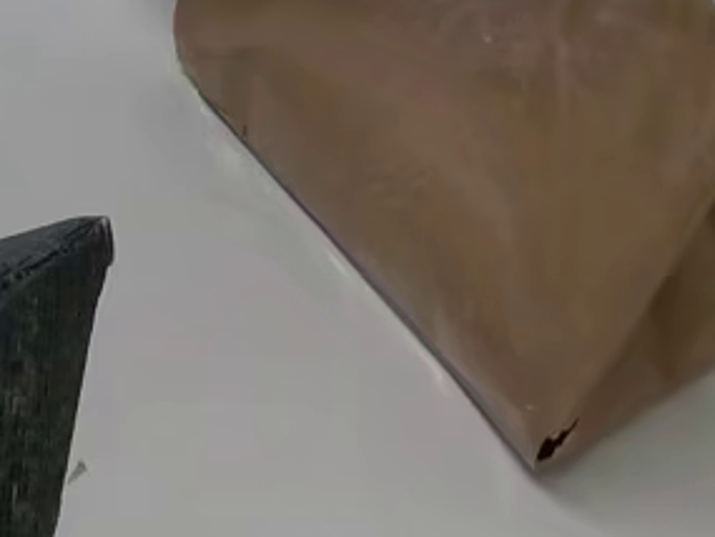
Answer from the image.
[request] Camera-to-surface at (264, 196) range?
[reply] 32.6 centimetres.
[request] How far does the camera sit from the surface at (578, 222)?
[reply] 24.5 centimetres.
[request] Work out how far the surface at (595, 445) is from the camera's viewpoint.
[reply] 27.9 centimetres.
[request] Depth estimate for the surface at (445, 452), please.
[reply] 27.0 centimetres.
[request] Using depth, how far is the surface at (264, 196) from the surface at (578, 222)?
[reply] 11.8 centimetres.
[request] Based on this photo, what's the distance between the surface at (475, 161) and the surface at (595, 445)?
[reply] 8.5 centimetres.
